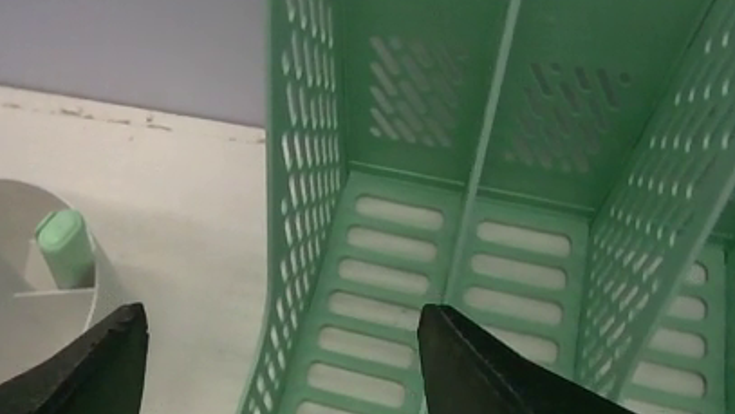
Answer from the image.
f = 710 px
Question: how far is the green marker at (62, 235) away from the gripper tips
Answer: about 19.3 centimetres

